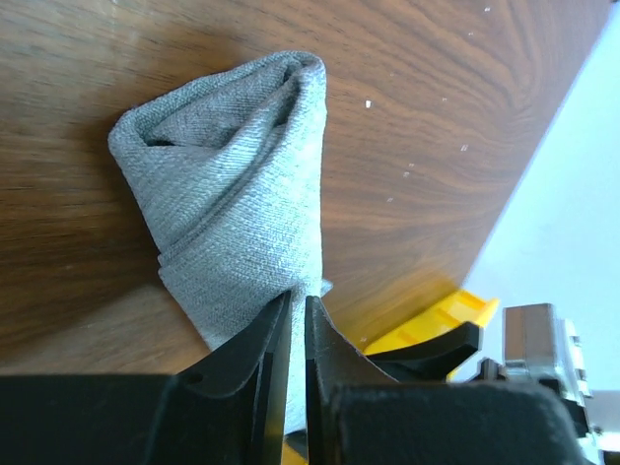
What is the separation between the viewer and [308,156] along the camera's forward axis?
0.362 ft

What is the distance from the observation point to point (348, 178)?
0.661 ft

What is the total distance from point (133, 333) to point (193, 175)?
73 millimetres

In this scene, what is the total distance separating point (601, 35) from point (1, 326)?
0.726 meters

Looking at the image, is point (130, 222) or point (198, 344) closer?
point (130, 222)

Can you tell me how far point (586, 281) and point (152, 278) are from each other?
679 mm

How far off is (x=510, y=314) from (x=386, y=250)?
0.115 meters

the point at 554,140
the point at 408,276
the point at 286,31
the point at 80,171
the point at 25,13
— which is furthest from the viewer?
the point at 554,140

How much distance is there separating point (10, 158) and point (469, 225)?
471 millimetres

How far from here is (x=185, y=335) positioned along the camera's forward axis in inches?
6.43

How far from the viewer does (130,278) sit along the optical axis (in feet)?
0.420

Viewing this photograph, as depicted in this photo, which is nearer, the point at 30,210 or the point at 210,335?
the point at 30,210

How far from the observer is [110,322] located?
0.428 ft

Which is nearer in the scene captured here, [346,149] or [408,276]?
[346,149]

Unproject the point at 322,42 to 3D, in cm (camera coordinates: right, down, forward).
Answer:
(0.5, -7.0, 14.2)

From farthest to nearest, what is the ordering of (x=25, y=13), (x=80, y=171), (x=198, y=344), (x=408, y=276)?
(x=408, y=276)
(x=198, y=344)
(x=80, y=171)
(x=25, y=13)

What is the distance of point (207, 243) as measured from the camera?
0.113m

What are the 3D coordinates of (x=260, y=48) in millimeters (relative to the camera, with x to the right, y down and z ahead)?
(-16, -59, 123)

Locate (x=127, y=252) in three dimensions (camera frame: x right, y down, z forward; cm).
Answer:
(-5.8, 0.6, 12.2)

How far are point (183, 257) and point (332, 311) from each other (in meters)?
0.171

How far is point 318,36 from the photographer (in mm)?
138

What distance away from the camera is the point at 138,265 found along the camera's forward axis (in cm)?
12.8

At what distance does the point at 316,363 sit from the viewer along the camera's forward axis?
81 millimetres
